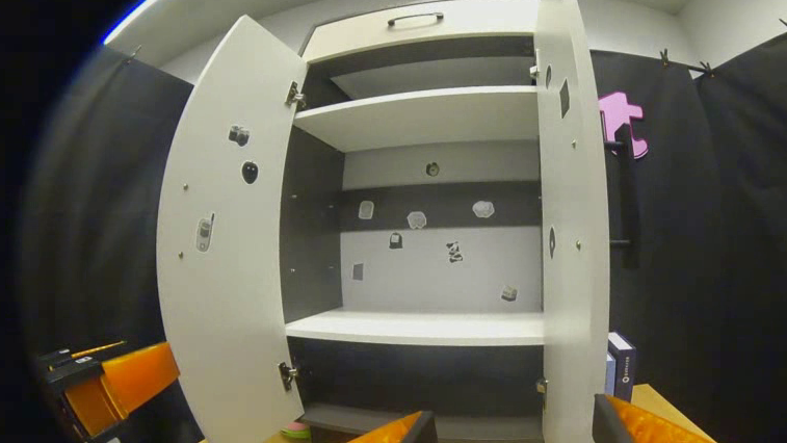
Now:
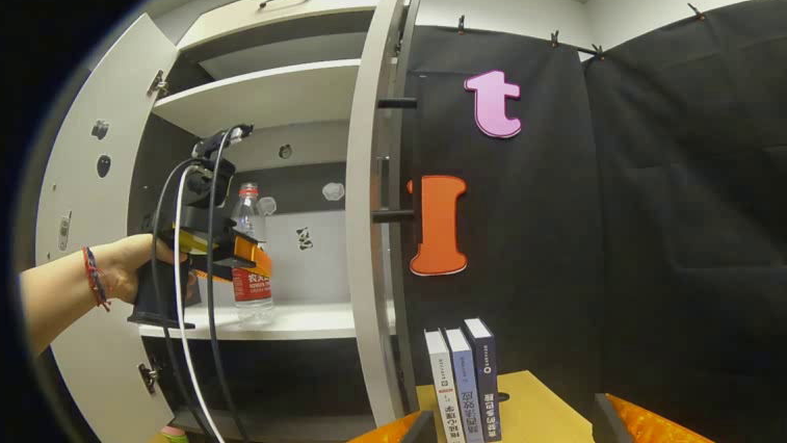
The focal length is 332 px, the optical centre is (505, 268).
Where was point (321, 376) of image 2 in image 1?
[454, 380]
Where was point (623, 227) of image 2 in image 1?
[746, 246]
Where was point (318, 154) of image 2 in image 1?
[466, 173]
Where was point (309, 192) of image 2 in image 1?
[459, 209]
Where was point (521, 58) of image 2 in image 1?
[638, 78]
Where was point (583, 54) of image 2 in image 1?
[694, 72]
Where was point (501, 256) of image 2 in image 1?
[636, 273]
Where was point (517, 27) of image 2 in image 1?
[624, 45]
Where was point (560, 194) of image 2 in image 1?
[689, 214]
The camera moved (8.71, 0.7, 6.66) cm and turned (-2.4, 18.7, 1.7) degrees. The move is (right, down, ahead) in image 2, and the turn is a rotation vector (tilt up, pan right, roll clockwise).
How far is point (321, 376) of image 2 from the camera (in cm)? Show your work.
In image 1: (454, 380)
Lens distortion: too large to triangulate
Depth ≈ 67.7 cm
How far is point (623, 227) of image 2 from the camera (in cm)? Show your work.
In image 1: (746, 246)
Lens distortion: too large to triangulate
Depth ≈ 106.7 cm
